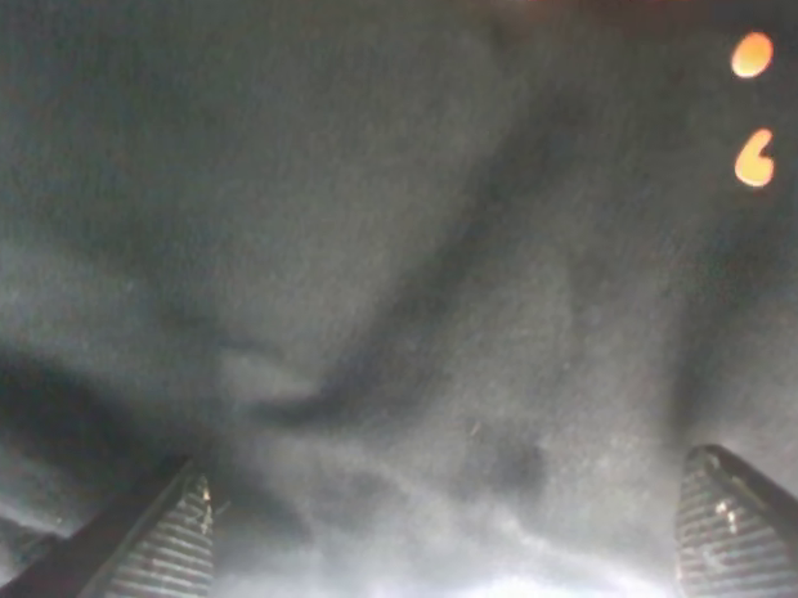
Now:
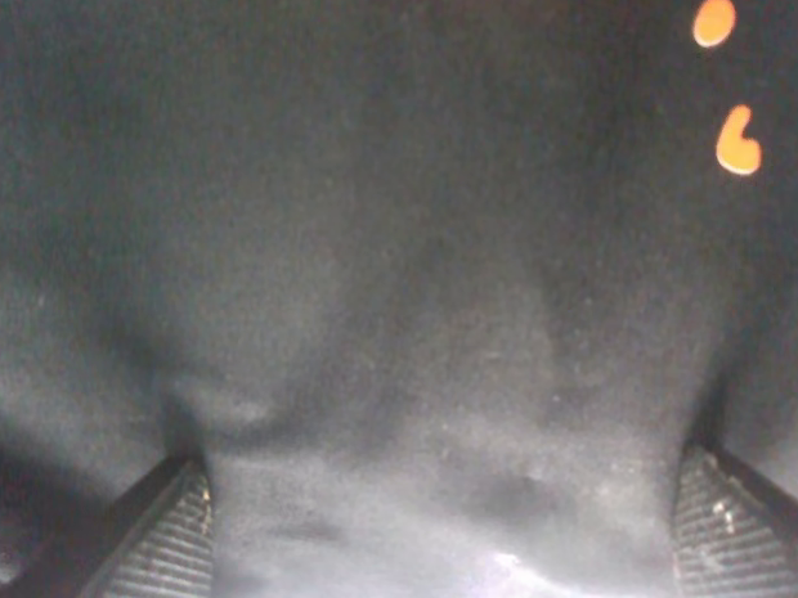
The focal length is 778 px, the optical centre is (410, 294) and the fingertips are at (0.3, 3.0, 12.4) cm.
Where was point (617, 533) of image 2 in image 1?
[613, 502]
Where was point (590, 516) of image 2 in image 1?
[589, 486]
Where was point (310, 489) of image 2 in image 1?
[350, 468]
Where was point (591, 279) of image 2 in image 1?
[609, 265]
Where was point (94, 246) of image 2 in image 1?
[179, 238]
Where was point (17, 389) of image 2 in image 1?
[104, 364]
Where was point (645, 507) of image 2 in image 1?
[640, 480]
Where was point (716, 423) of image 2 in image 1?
[710, 407]
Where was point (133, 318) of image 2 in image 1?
[209, 301]
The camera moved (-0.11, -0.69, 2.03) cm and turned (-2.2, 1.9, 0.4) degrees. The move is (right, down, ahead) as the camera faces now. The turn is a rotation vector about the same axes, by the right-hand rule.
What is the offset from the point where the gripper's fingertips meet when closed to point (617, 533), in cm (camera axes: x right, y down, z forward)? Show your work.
In image 1: (613, 502)
Lens distortion: small
Without the rotation = (613, 502) rotated by (2.2, -1.9, -0.4) degrees = (585, 467)
Parallax in y = 467 - 533 = -66 px
Pixels from centre = 467 - 294 = 173 px
Depth = (focal length * move down - pixels from centre * move ahead) / parallax = (778 * (-0.69) - 173 * 2.03) / (-66) = (-536.82 - 351.19) / (-66) = -888.01 / (-66) = 13.5 cm
Right of the camera = (x - centre x) * depth / focal length = (617 - 410) * 13.5 / 778 = 3.6 cm
Down from the camera = (y - centre y) * depth / focal length = (533 - 294) * 13.5 / 778 = 4.1 cm
From the fingertips = (right, down, depth) - fingertips = (3.6, 4.1, 13.5) - (0.3, 3.0, 12.4) = (3.3, 1.1, 1.1) cm
Between the fingers? maybe
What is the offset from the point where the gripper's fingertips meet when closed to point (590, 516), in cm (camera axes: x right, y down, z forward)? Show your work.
In image 1: (589, 486)
Lens distortion: small
Without the rotation = (589, 486) rotated by (2.2, -1.9, -0.4) degrees = (562, 452)
Parallax in y = 452 - 516 = -64 px
Pixels from centre = 452 - 294 = 158 px
Depth = (focal length * move down - pixels from centre * move ahead) / parallax = (778 * (-0.69) - 158 * 2.03) / (-64) = (-536.82 - 320.74) / (-64) = -857.56 / (-64) = 13.4 cm
Right of the camera = (x - centre x) * depth / focal length = (590 - 410) * 13.4 / 778 = 3.1 cm
Down from the camera = (y - centre y) * depth / focal length = (516 - 294) * 13.4 / 778 = 3.8 cm
From the fingertips = (right, down, depth) - fingertips = (3.1, 3.8, 13.4) - (0.3, 3.0, 12.4) = (2.8, 0.8, 1.0) cm
Between the fingers? maybe
